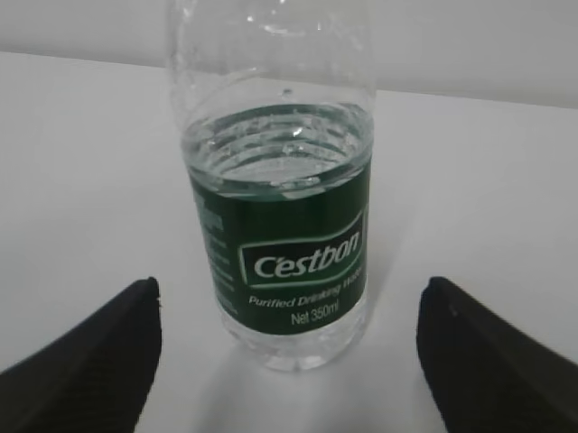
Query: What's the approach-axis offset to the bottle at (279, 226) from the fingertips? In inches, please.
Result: 0.3 in
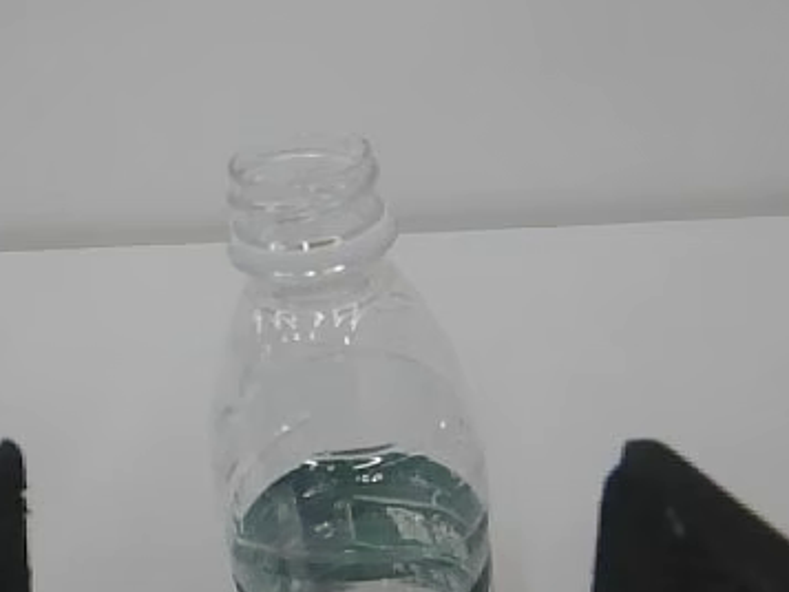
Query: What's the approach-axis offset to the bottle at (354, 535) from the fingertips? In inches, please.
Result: 2.9 in
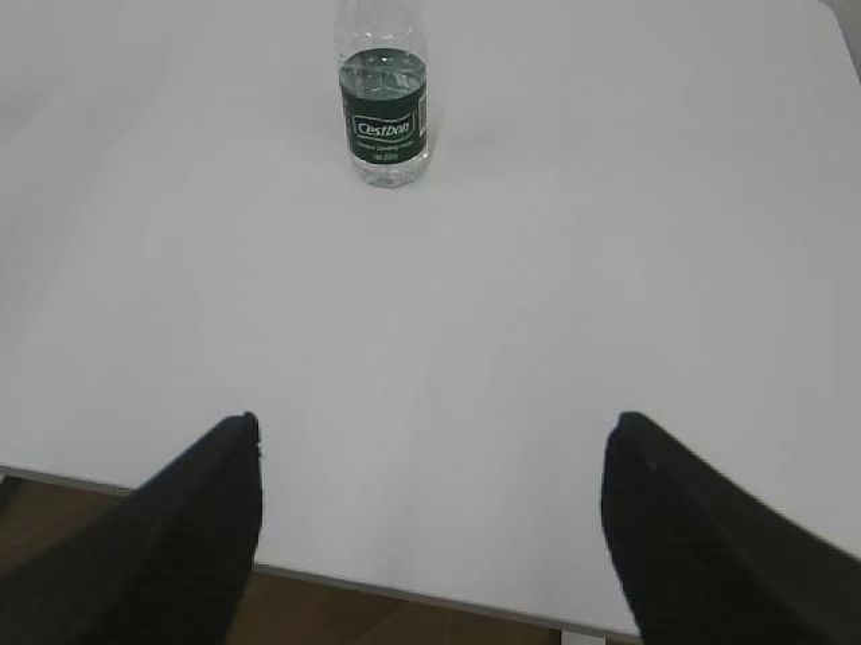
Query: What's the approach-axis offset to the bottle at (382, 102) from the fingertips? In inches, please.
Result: 13.4 in
